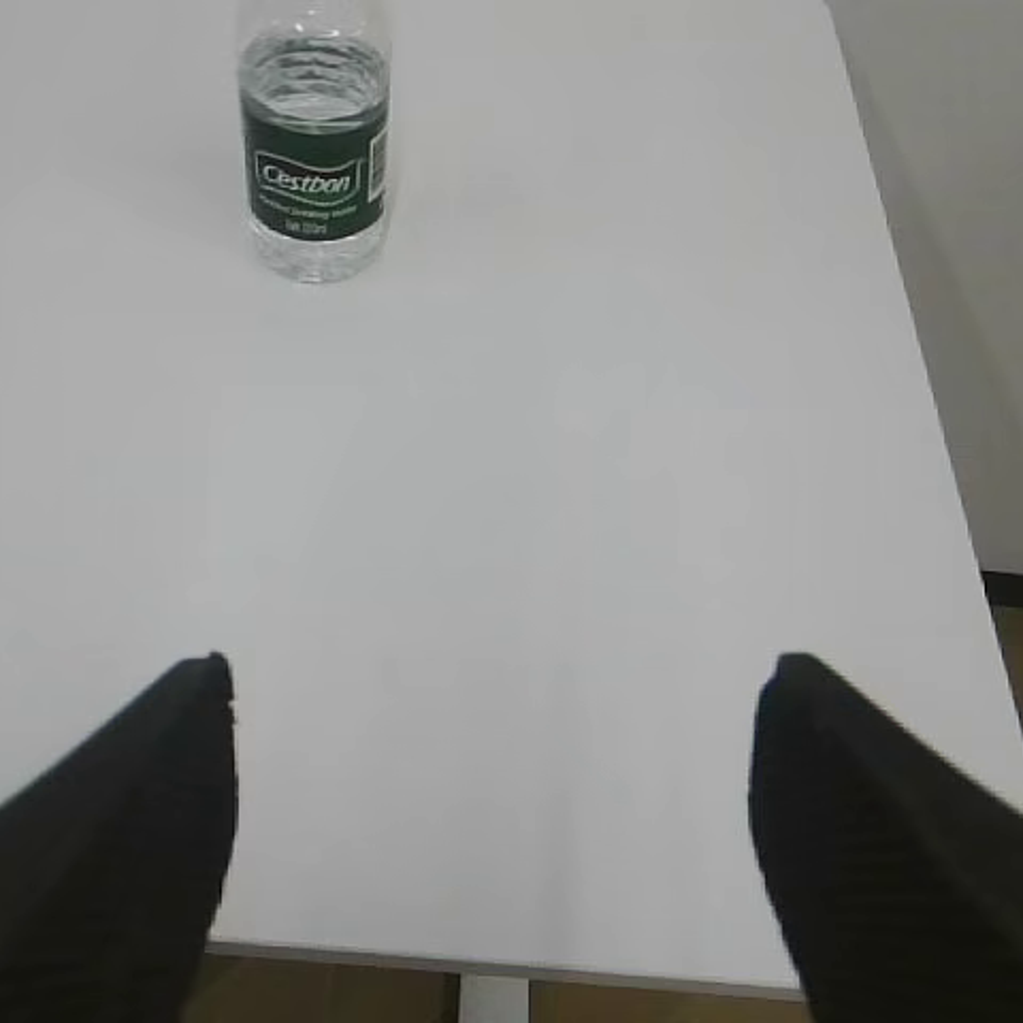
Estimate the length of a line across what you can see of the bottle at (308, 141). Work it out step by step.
True span ≈ 5.8 cm
Edge pixels: (244, 141), (388, 141)
Span in pixels = 388 − 244 = 144 px
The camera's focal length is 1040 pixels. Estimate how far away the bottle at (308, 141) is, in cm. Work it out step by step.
Depth = focal length × true span / span in pixels = 1040 × 5.8 / 144 = 41.9 cm
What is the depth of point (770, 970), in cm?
31.8
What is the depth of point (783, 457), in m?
0.444
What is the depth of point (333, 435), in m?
0.423
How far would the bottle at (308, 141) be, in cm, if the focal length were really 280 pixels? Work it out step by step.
Depth = focal length × true span / span in pixels = 280 × 5.8 / 144 = 11.3 cm
